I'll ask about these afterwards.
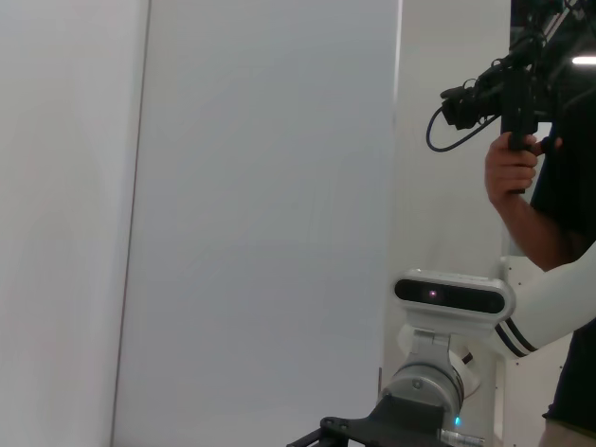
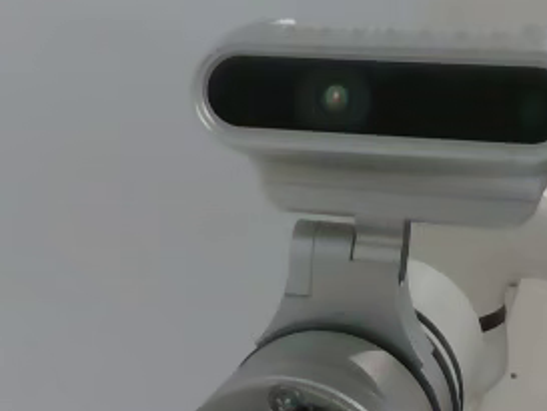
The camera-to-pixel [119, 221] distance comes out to 70 centimetres.
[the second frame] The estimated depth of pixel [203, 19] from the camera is 69 centimetres.
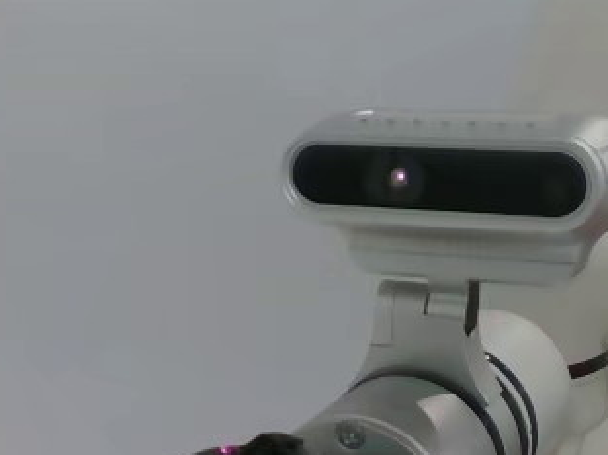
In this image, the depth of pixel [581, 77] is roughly 132 centimetres.
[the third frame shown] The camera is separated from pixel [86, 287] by 72 centimetres.
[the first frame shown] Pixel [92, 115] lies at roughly 76 centimetres from the camera.
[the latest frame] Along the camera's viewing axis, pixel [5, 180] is 71 centimetres out.
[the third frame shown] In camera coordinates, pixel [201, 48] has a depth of 70 centimetres.
